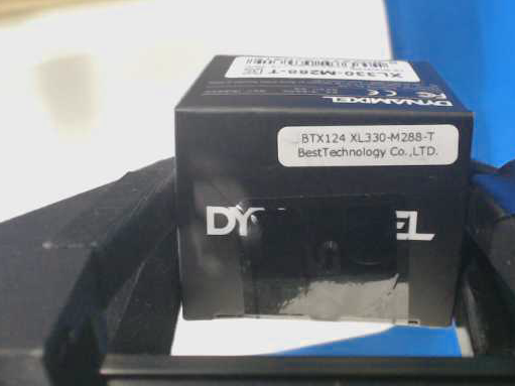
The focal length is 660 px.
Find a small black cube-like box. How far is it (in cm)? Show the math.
Location: (324, 166)
Edges: (177, 185), (465, 194)
Apparent size = √((465 − 177)² + (194 − 185)²) = 288 px
Actual size ≈ 5.5 cm
Depth = focal length × actual size / apparent size = 660 × 5.5 / 288 = 12.6 cm
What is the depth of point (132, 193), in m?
0.116
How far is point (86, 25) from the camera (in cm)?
38.0
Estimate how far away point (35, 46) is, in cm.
38.1
